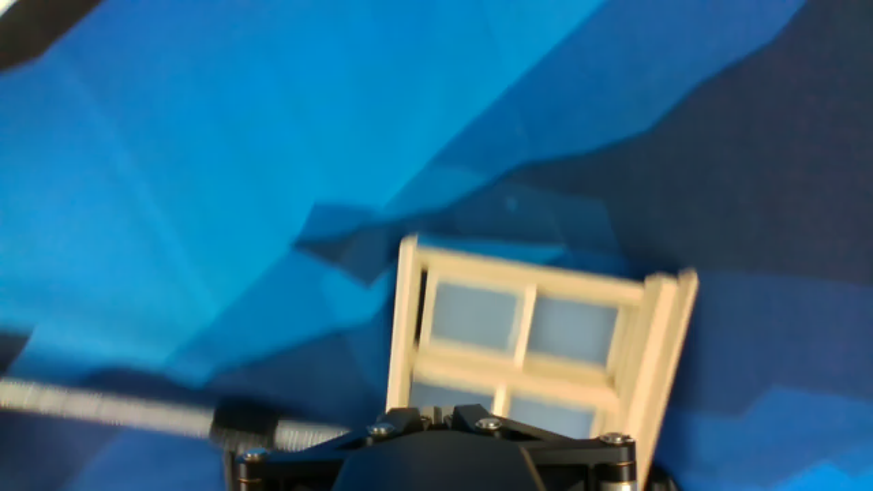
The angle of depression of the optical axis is 72 degrees.
